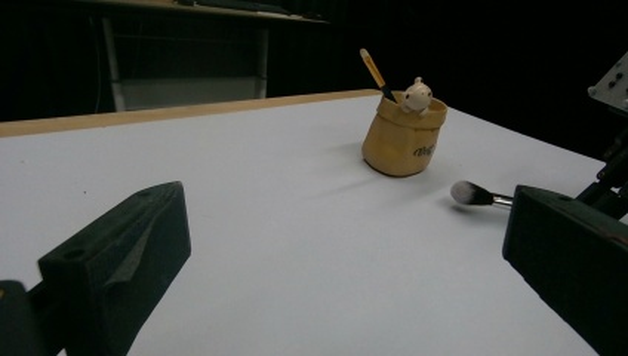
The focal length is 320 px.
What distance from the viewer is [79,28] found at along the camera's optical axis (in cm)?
132.4

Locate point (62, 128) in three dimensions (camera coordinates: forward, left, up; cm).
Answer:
(38.9, 30.7, 6.1)

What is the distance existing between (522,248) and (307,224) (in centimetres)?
19.6

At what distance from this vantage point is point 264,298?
0.653 feet

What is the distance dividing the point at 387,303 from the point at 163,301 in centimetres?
13.8

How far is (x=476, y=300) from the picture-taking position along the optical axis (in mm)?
222

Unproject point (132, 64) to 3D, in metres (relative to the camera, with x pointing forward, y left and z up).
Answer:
(1.469, 0.838, 0.524)

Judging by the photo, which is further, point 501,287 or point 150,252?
point 501,287

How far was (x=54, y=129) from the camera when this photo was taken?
383 millimetres

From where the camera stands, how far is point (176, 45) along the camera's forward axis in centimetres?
154.1

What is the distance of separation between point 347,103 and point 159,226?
1.810 ft

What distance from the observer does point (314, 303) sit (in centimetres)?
20.1

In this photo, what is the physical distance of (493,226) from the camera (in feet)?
0.996

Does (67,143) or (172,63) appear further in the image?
(172,63)

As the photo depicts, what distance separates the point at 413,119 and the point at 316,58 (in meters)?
1.706

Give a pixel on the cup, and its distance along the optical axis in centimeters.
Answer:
[403,137], 33.5 centimeters

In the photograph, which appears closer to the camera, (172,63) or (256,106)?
(256,106)

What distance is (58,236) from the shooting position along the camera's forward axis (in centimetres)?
21.7

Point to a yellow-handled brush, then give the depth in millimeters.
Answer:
(373, 70), 333 millimeters
